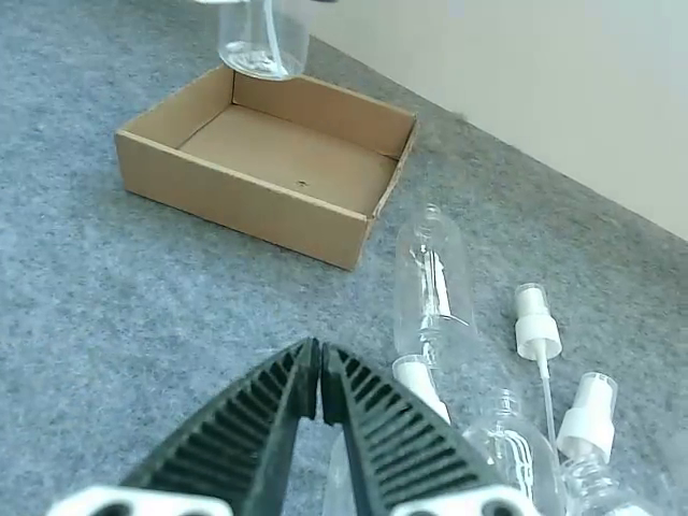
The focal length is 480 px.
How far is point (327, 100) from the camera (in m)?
0.381
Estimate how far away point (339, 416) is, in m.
0.111
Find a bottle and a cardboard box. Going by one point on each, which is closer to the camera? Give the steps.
Bottle: at (507, 440), depth: about 23.1 cm
Cardboard box: at (292, 163), depth: about 35.8 cm
Depths: 23.1 < 35.8
Answer: bottle
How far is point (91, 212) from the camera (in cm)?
28.0
